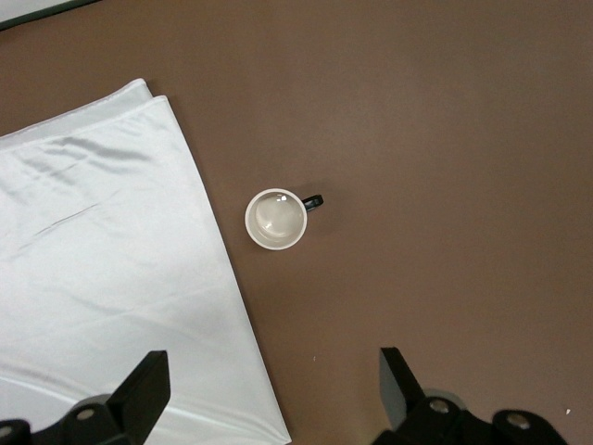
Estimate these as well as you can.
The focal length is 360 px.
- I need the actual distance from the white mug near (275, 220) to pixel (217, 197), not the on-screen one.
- 11 cm
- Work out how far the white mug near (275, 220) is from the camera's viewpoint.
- 63 cm
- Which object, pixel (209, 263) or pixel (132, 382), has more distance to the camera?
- pixel (209, 263)
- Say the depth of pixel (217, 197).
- 63 cm
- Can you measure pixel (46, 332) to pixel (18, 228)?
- 20 cm
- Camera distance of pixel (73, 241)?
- 64 cm
